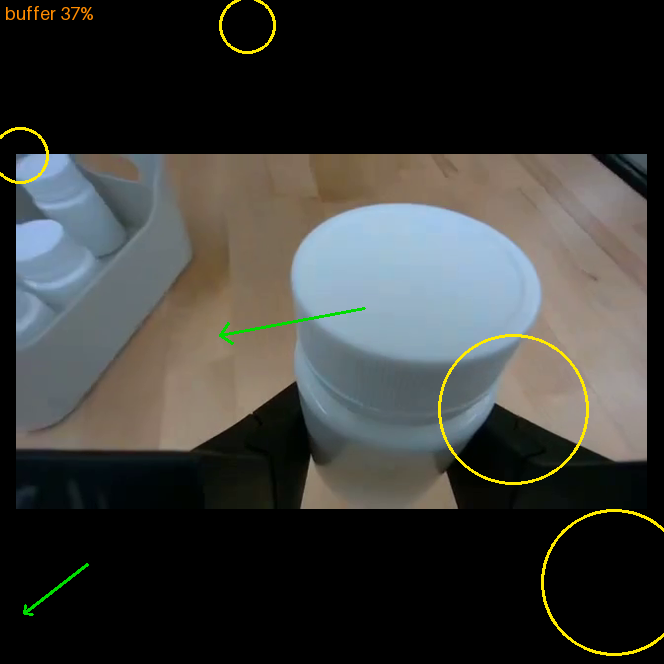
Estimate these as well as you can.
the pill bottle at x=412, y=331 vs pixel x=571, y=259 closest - The pill bottle at x=412, y=331.
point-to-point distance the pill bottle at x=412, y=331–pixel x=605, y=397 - 0.235 m.
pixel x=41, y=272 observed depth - 0.184 m.
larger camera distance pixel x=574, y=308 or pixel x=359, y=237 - Pixel x=574, y=308.
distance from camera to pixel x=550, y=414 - 0.202 m.
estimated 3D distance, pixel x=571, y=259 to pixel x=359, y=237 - 0.300 m.
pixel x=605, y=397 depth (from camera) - 0.209 m.
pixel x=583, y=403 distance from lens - 0.207 m.
